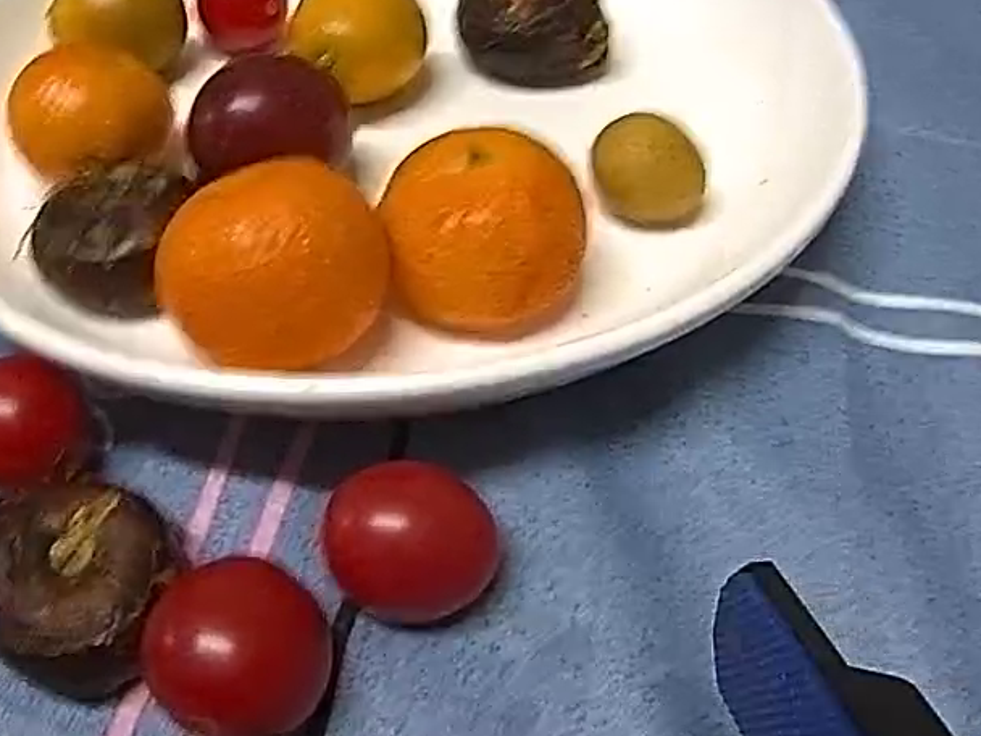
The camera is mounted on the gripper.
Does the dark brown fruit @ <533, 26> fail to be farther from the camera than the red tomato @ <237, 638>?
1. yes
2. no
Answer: 2
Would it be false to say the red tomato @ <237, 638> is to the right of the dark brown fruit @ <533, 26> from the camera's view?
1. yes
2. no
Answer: 1
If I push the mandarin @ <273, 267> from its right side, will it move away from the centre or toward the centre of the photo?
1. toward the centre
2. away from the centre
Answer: 2
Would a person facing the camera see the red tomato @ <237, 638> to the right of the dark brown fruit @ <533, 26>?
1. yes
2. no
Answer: 1
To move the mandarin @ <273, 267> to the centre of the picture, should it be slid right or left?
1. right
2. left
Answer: 1
